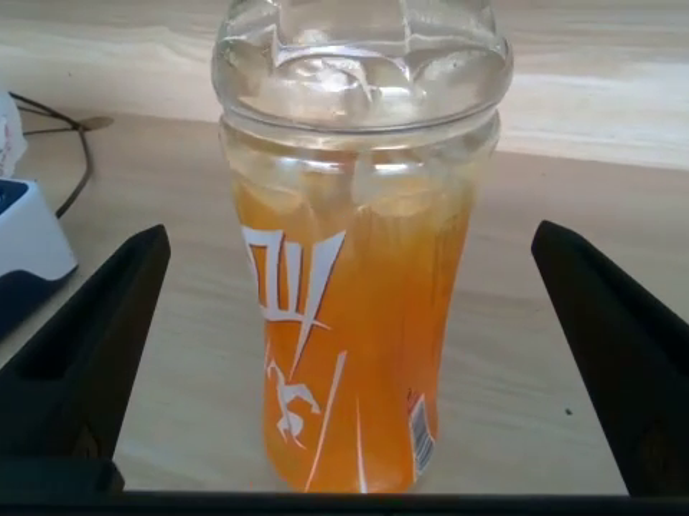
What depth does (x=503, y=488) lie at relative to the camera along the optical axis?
22.1cm

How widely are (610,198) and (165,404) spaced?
1.279 feet

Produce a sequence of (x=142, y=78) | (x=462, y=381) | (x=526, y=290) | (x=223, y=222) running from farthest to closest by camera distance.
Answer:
(x=142, y=78)
(x=223, y=222)
(x=526, y=290)
(x=462, y=381)

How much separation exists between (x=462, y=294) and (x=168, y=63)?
46.1 centimetres

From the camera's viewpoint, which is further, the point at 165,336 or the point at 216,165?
the point at 216,165

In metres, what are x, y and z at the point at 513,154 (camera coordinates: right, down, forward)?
(0.170, -0.105, 0.486)

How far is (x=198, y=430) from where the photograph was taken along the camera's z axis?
0.781 feet

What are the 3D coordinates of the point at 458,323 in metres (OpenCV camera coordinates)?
(0.071, 0.041, 0.301)

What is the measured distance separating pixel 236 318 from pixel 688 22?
0.427 metres

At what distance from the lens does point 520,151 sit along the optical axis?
19.19 inches

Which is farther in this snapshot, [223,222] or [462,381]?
[223,222]

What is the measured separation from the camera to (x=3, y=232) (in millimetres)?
267

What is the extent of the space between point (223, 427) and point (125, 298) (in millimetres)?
164

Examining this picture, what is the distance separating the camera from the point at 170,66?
1.846ft

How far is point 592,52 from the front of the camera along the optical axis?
0.424 meters

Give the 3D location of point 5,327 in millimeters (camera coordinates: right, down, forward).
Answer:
(-208, 43, 275)

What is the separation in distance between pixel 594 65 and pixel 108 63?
21.63 inches

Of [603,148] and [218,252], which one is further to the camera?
[603,148]

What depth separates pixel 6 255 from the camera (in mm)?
270

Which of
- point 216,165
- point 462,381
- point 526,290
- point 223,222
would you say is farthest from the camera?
point 216,165

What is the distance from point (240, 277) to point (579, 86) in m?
0.355

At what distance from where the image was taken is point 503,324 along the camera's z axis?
300 millimetres

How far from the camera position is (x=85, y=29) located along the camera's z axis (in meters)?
0.557
